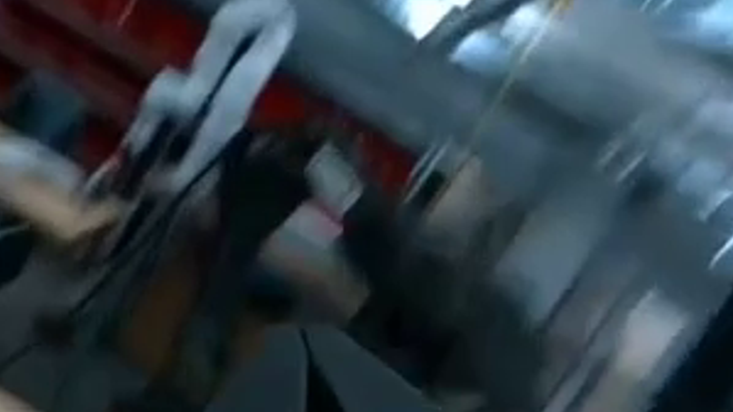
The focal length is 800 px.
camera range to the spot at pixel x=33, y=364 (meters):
2.74
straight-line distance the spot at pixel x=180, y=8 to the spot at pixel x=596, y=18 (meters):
2.13
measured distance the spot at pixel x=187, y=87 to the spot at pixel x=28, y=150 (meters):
0.54
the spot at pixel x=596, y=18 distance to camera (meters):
4.25
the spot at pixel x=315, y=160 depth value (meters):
0.70
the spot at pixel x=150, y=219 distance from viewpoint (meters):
2.59
